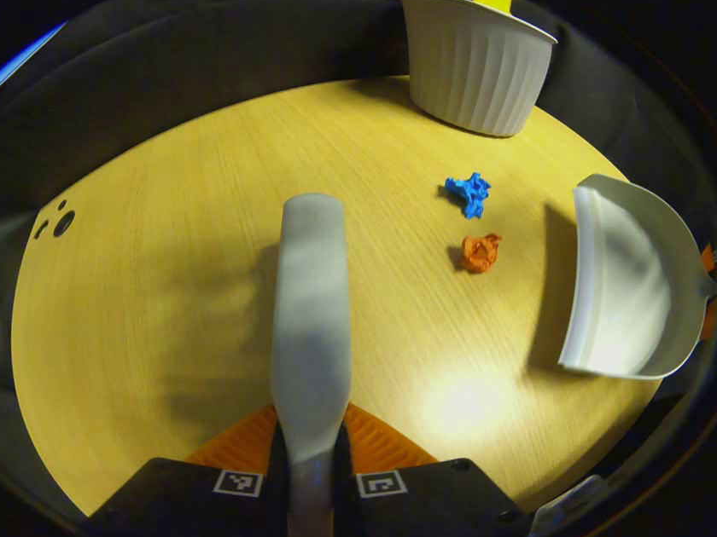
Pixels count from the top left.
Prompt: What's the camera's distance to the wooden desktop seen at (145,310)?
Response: 19 centimeters

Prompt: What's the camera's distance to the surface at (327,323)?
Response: 11 centimeters

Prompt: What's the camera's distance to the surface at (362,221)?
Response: 24 centimeters

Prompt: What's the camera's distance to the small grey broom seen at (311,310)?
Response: 11 centimeters

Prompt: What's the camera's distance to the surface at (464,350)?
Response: 20 centimeters

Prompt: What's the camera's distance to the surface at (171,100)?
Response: 26 centimeters

